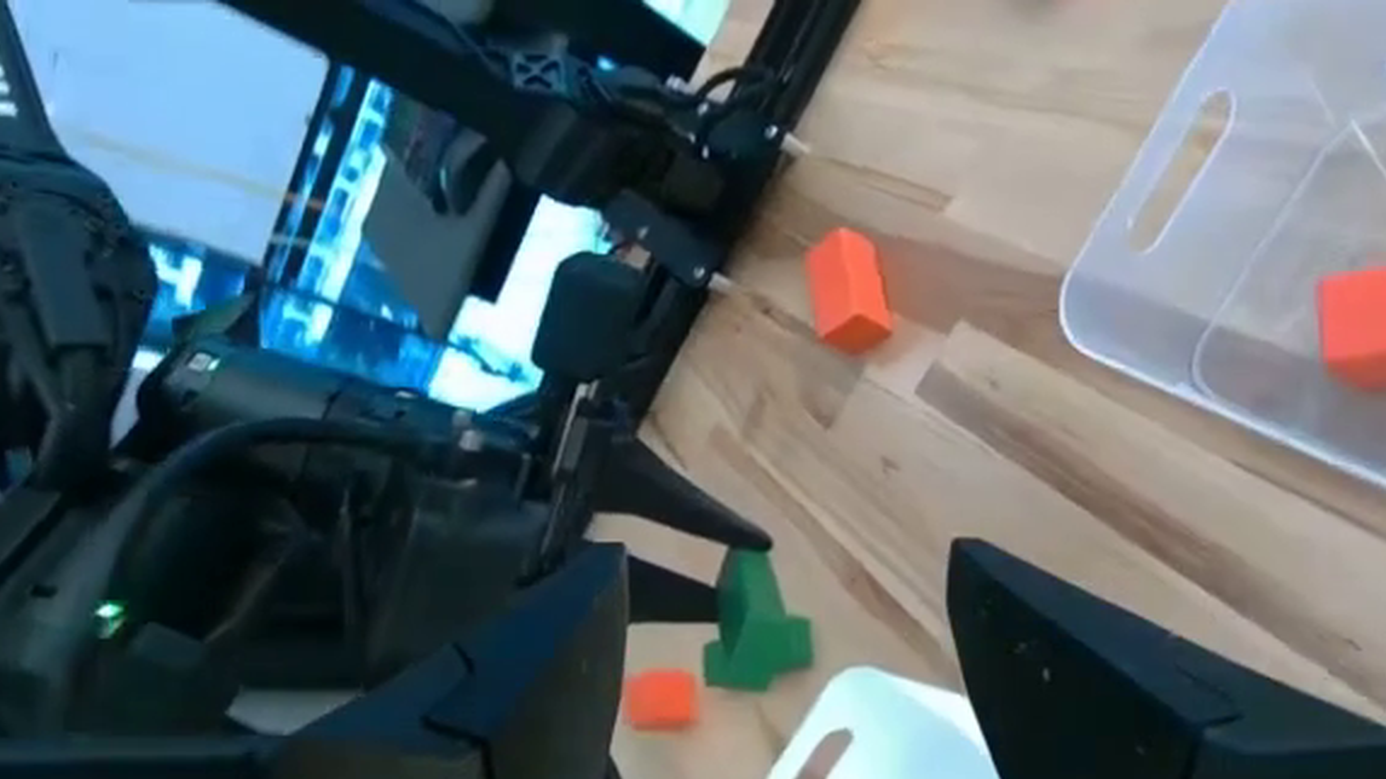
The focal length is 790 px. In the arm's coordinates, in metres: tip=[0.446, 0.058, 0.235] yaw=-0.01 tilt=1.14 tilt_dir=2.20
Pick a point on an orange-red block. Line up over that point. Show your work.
Orange-red block: at (663, 688)
Spot straight below the gripper: (1367, 707)
Error right in the picture ≈ -0.330 m
Error up in the picture ≈ 0.041 m
Picture right, in the arm's axes = (cos(yaw), sin(yaw)) = (cos(-0.01), sin(-0.01)) = (1.000, -0.010)
Picture up, in the arm's axes = (-sin(yaw), cos(yaw)) = (0.010, 1.000)
Move = error right × picture right + error up × picture up = -0.330 × (1.000, -0.010) + 0.041 × (0.010, 1.000) = (-0.330, 0.044) m
Target = tip + move = (0.446, 0.058) + (-0.330, 0.044) = (0.116, 0.102) m
Length of the move = √((-0.330)² + 0.044²) = 0.333 m
Lined up before moving (within 0.02 m)? 0.333 ≥ 0.02, so no
